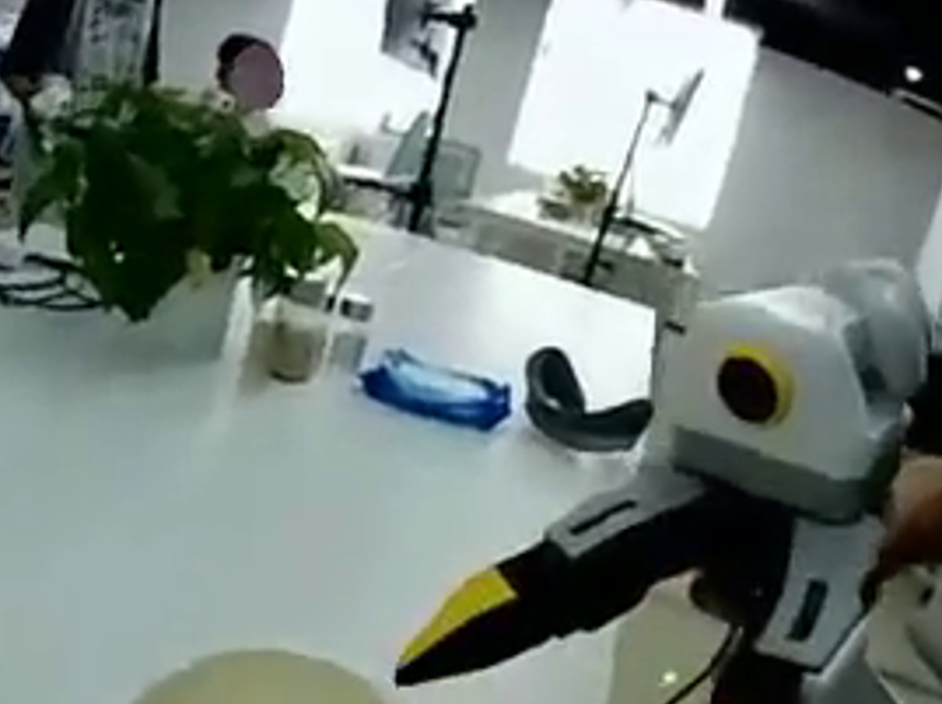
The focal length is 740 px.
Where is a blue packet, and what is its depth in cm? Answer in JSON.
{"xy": [435, 390], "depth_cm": 85.8}
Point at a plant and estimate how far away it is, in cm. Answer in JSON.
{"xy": [169, 194], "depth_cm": 68.1}
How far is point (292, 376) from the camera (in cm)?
84.7
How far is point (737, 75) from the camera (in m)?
4.787
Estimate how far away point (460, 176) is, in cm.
433.9
